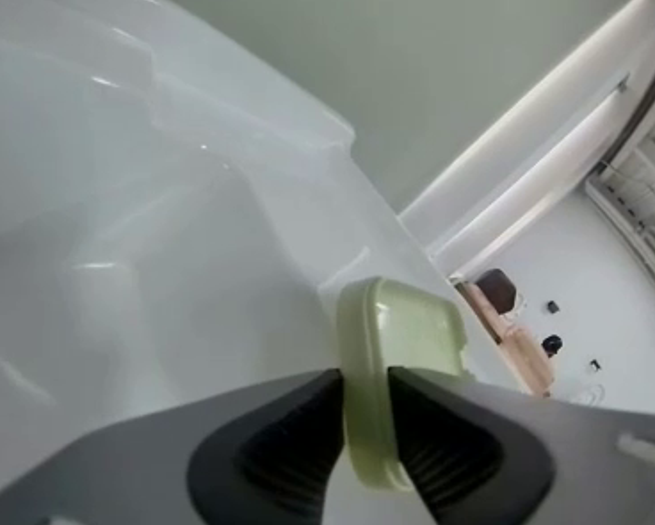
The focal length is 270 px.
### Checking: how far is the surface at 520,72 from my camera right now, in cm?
62

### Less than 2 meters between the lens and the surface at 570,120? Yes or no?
yes

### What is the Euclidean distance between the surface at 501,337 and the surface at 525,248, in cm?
231

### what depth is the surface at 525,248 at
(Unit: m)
3.15

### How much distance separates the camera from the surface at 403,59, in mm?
438

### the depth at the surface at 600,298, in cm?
256

